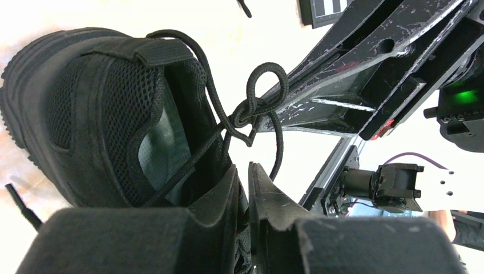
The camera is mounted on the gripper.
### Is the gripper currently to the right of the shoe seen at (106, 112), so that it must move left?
yes

